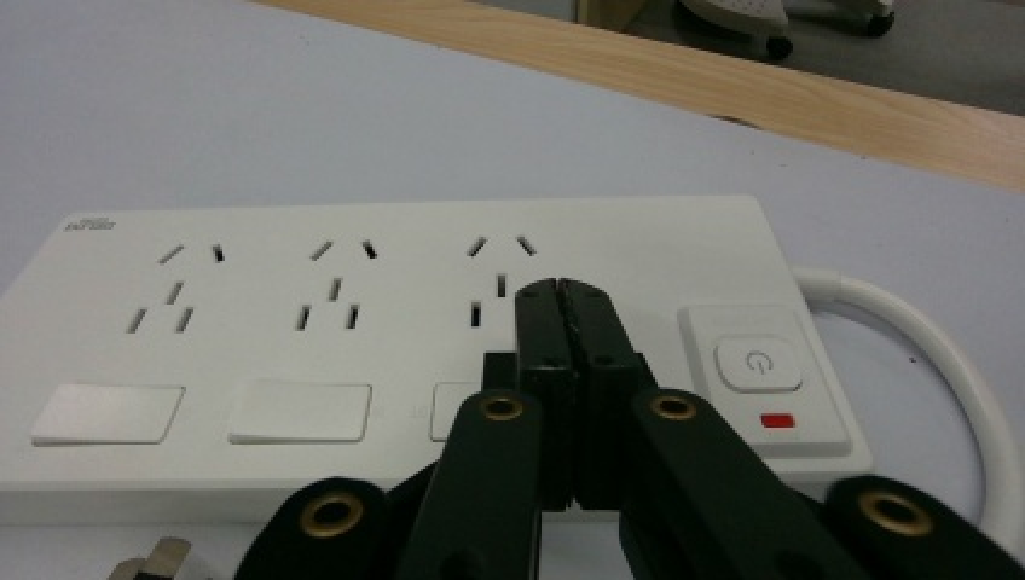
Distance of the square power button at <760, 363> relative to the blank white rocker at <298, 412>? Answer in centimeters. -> 10.4 cm or so.
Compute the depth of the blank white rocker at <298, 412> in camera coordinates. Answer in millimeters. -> Estimated at 116 mm.
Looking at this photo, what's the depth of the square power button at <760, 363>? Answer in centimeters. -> It's 11.8 cm away.
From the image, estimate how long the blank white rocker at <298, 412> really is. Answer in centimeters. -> 3.0 cm end to end.
